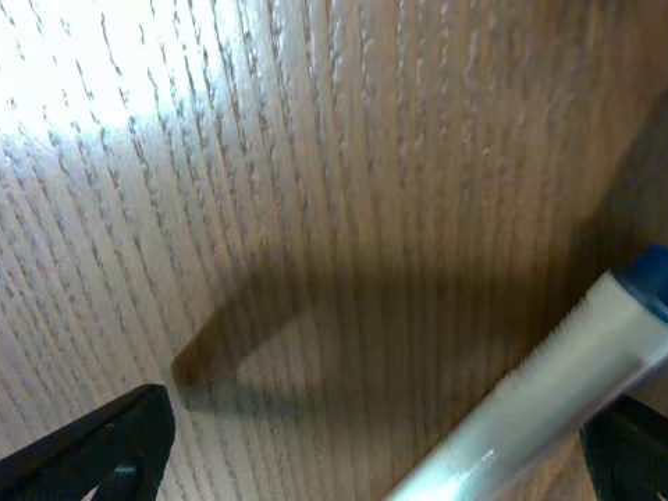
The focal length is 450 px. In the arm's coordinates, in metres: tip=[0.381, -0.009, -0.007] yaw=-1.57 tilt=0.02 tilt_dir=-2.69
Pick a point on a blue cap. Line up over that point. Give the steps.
Blue cap: pixel (665, 280)
Spot straight below the gripper: (369, 395)
Offset right in the image ≈ 0.050 m
Offset up in the image ≈ 0.035 m
Image right, in the arm's axes = (cos(yaw), sin(yaw)) = (cos(-1.57), sin(-1.57)) = (0.001, -1.000)
Image up, in the arm's axes = (-sin(yaw), cos(yaw)) = (1.000, 0.001)
Move = offset right * image right + offset up * image up = 0.050 * (0.001, -1.000) + 0.035 * (1.000, 0.001) = (0.035, -0.050) m
Target = tip + move = (0.381, -0.009) + (0.035, -0.050) = (0.416, -0.059) m
Length of the move = sqrt(0.035^2 + (-0.050)^2) = 0.061 m
Lined up already (within 0.02 m)? 0.061 >= 0.02, so no
